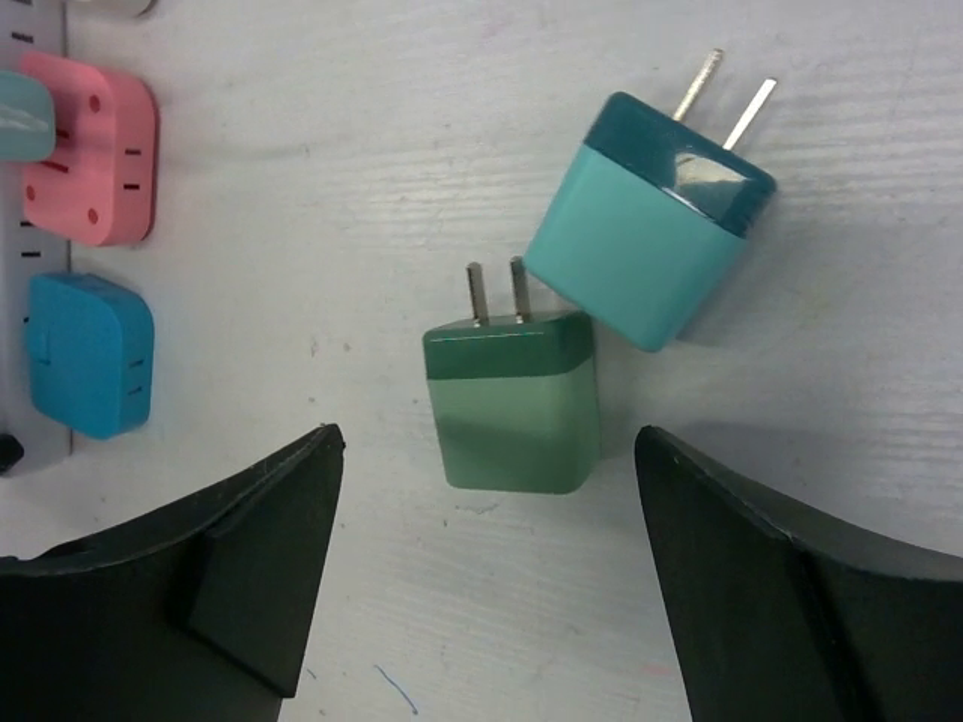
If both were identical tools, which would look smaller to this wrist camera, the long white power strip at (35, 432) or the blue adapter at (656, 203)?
the long white power strip
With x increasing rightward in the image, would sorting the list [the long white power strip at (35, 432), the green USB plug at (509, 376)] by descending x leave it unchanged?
no
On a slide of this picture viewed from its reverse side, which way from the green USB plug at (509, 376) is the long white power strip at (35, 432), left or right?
right
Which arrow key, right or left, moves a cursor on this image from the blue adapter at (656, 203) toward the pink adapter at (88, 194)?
left
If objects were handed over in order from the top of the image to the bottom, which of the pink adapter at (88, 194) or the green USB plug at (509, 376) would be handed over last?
the green USB plug
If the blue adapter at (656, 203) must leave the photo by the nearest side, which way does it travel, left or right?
right
